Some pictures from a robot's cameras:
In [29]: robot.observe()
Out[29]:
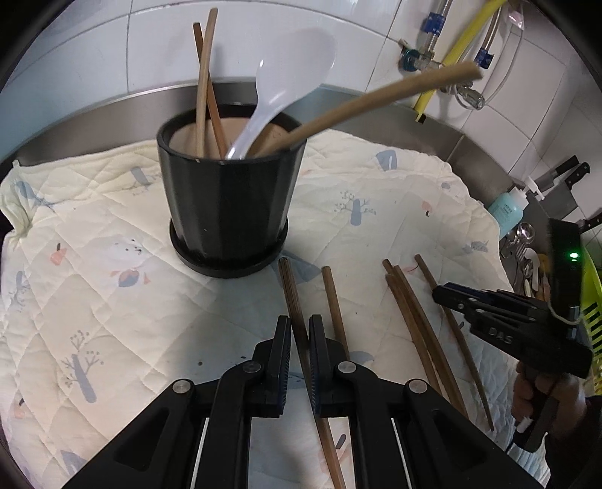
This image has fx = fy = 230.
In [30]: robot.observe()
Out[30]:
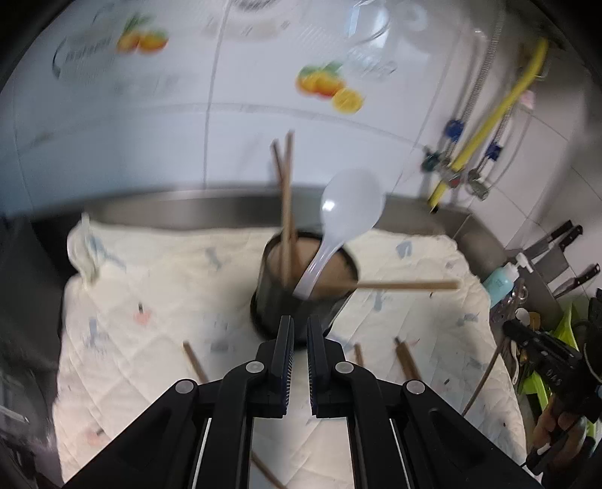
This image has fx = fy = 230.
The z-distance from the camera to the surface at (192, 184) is 28.3 centimetres.
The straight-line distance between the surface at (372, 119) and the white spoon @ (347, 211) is 16.1 centimetres.
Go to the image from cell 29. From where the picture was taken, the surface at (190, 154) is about 14.8 centimetres away.
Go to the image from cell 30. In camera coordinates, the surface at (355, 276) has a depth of 24.6 centimetres.
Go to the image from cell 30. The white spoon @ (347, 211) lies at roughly 26.0 centimetres from the camera.
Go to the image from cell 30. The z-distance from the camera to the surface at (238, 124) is 24.3 centimetres.
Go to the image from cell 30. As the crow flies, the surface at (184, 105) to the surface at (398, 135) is 31.6 centimetres.
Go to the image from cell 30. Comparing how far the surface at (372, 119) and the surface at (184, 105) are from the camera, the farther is the surface at (372, 119).
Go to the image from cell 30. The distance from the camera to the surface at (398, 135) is 31.3 centimetres.
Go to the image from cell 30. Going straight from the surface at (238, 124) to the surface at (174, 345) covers 28.3 centimetres.
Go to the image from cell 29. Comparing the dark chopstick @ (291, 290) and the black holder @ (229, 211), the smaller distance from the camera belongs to the black holder.
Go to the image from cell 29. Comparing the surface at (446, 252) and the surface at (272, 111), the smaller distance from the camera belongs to the surface at (272, 111).
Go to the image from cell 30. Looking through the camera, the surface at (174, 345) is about 24.0 centimetres away.
